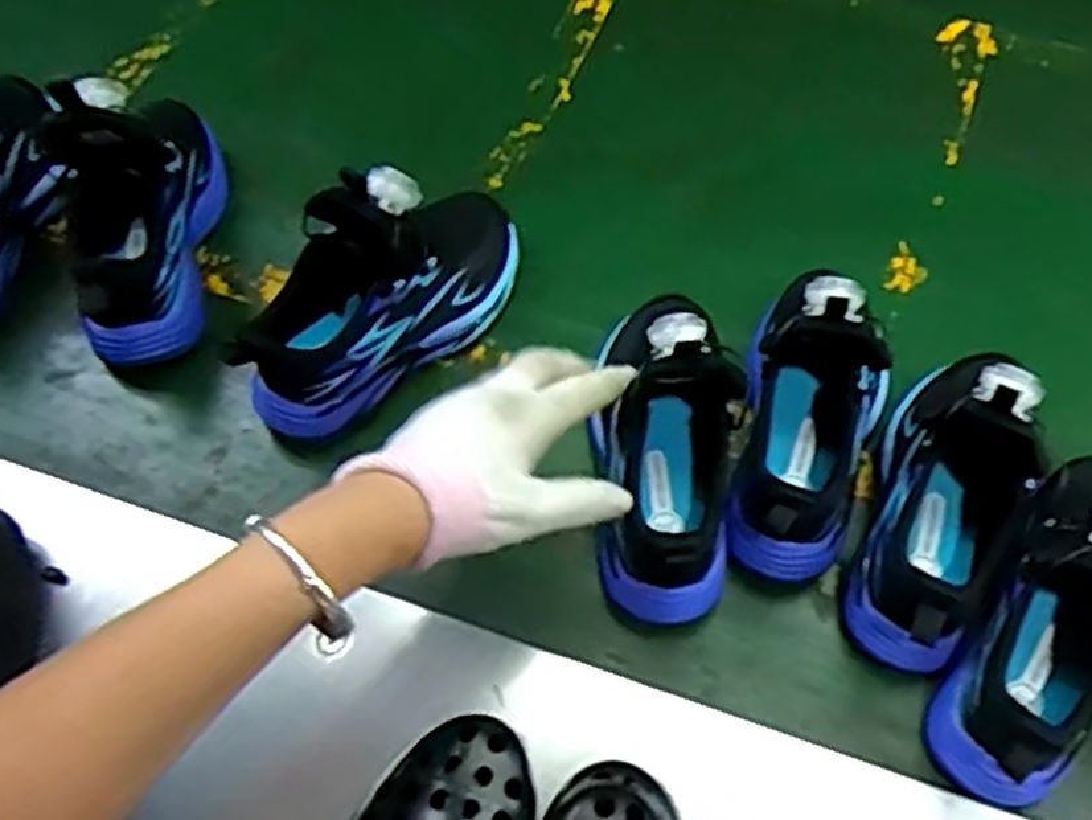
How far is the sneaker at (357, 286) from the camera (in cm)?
59.6
